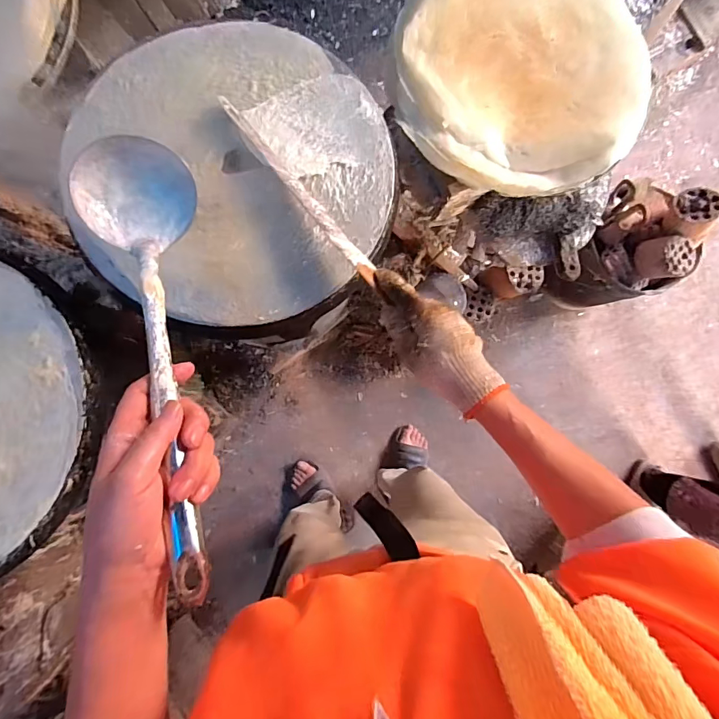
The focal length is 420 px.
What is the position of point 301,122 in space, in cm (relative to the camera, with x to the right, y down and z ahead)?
(-6.9, -28.4, 47.6)

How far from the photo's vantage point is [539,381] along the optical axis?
137.6cm

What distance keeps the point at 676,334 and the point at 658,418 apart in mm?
293

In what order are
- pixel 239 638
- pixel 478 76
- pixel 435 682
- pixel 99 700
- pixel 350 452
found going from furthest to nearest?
pixel 350 452
pixel 478 76
pixel 239 638
pixel 99 700
pixel 435 682

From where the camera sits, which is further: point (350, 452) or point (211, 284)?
point (350, 452)

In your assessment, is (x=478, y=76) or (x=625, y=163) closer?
(x=478, y=76)

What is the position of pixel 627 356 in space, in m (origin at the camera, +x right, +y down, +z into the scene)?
(0.874, -0.021, 1.391)

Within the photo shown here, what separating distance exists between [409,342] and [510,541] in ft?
3.61

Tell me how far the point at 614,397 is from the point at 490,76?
3.783ft

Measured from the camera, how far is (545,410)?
137.9 centimetres

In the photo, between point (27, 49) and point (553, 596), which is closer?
point (553, 596)

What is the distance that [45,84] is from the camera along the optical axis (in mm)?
475

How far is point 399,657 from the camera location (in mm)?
250

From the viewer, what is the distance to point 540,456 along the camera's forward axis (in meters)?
0.37

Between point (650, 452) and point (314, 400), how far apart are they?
105.8 centimetres

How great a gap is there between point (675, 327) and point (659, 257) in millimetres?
559

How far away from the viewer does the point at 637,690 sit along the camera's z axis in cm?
18.5

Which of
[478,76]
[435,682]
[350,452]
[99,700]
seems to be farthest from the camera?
[350,452]

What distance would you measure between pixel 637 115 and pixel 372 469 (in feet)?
3.46

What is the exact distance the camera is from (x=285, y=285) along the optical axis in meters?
0.47

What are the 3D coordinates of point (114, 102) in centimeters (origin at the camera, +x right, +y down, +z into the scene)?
(-28.1, -29.7, 45.5)

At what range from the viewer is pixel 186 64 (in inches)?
18.10

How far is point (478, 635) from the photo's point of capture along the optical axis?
247mm
